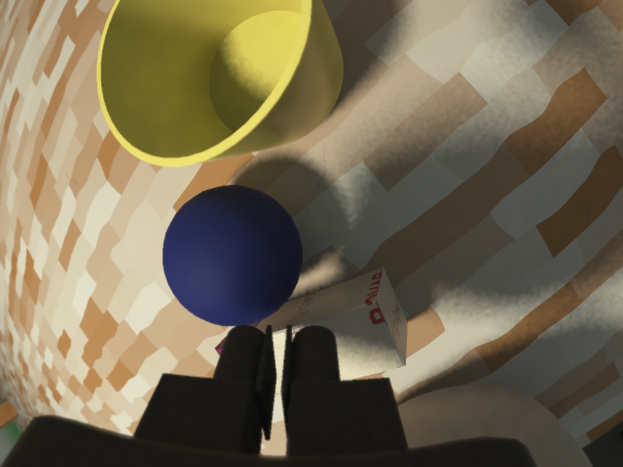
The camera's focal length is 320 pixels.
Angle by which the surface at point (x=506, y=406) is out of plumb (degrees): 15
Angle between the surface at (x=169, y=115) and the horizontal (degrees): 85
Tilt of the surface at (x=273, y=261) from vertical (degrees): 27
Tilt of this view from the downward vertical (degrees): 22
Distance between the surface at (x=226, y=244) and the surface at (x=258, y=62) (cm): 8.6
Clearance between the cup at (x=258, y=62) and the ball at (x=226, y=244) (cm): 1.2
